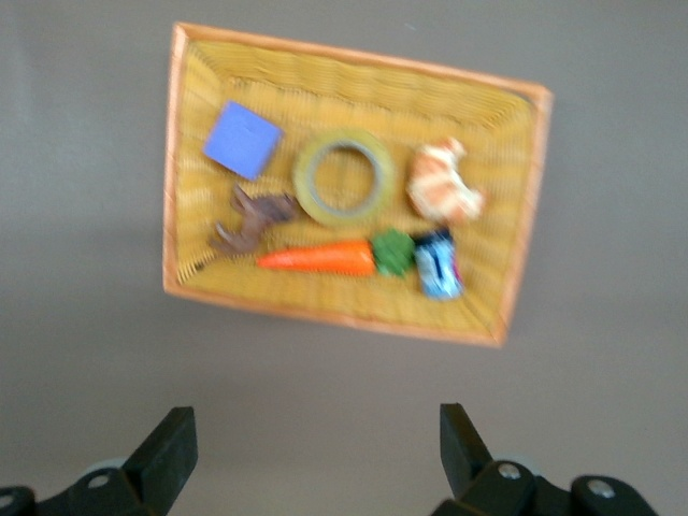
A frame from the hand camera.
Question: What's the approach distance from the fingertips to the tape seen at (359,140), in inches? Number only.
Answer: 12.6

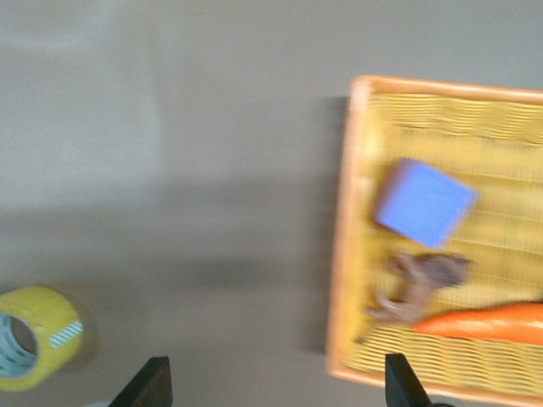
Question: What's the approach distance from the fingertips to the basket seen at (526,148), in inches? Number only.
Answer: 8.4

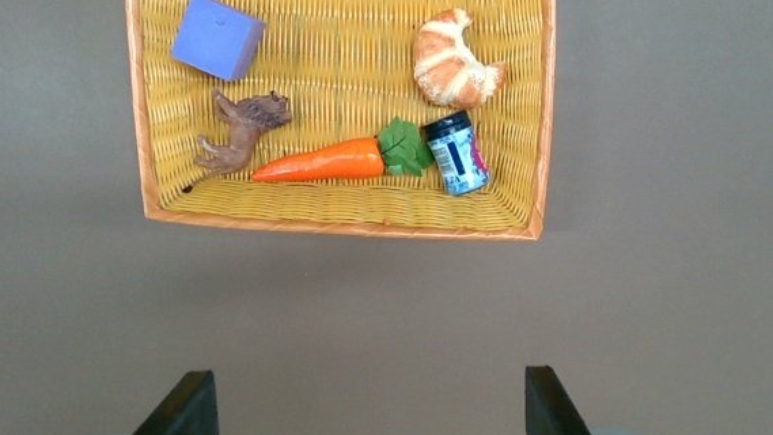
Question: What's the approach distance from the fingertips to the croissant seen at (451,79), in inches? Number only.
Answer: 14.3

